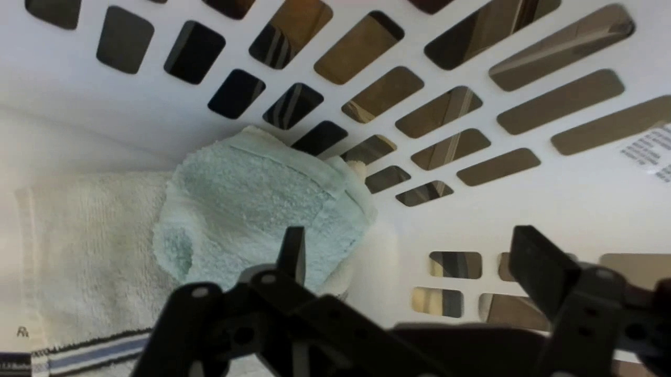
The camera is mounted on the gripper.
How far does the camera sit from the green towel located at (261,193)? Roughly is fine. 9 in
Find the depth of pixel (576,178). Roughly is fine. 10 in
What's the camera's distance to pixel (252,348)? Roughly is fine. 5 in
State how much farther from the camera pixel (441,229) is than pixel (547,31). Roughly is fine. 6 in
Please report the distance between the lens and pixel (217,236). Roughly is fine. 9 in
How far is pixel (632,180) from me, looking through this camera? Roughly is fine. 9 in
